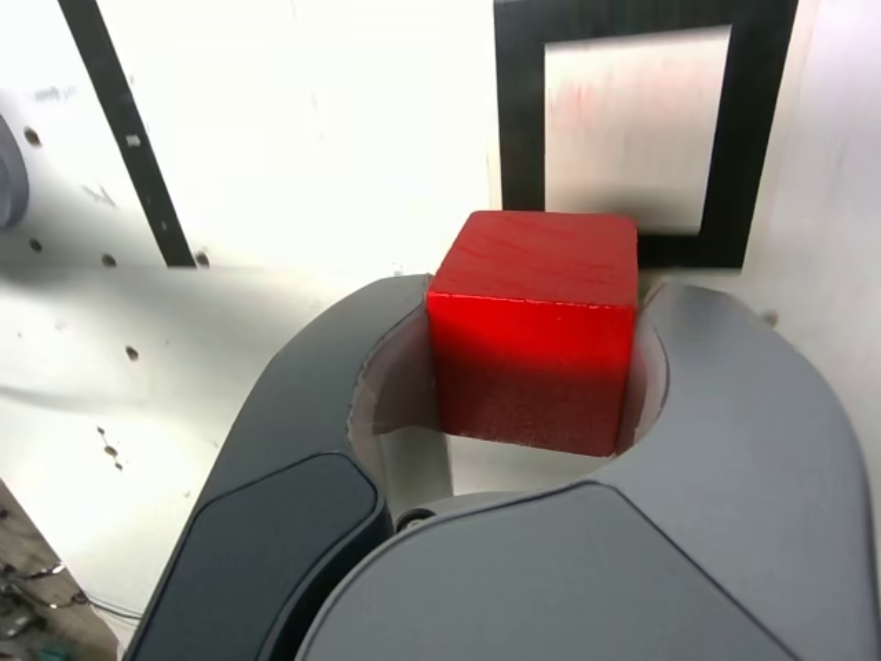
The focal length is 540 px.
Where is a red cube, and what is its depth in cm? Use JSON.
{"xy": [558, 327], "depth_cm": 10.1}
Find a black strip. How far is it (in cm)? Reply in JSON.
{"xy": [117, 102], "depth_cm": 25.2}
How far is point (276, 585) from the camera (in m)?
0.061
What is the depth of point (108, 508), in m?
0.464
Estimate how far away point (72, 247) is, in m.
0.309
